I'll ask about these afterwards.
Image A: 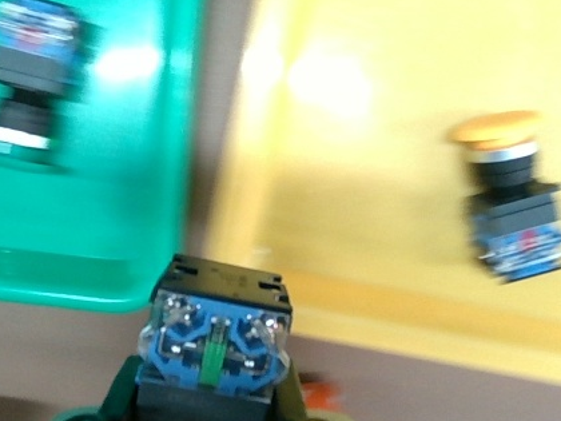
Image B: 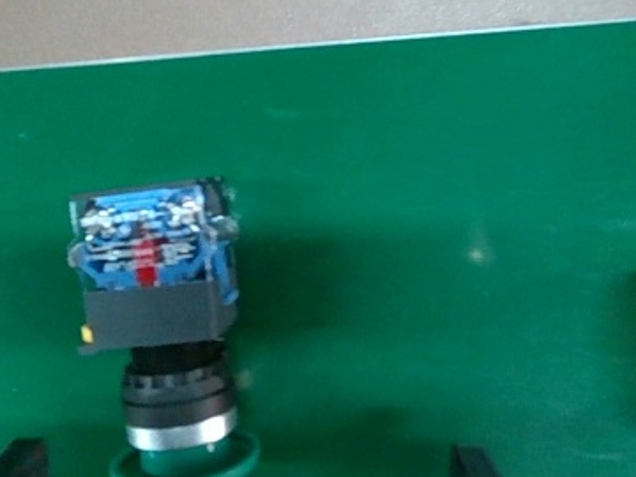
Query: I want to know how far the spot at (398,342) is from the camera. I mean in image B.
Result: Around 18.7 centimeters.
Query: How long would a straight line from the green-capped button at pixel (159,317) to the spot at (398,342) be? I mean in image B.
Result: Around 6.5 centimeters.
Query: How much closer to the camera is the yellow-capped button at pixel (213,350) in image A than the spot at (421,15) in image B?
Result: 11.6 centimeters.
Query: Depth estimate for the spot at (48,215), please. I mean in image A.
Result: Around 26.2 centimeters.
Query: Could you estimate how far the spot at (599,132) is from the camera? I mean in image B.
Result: Around 17.6 centimeters.
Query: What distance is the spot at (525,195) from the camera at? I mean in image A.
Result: Around 25.5 centimeters.
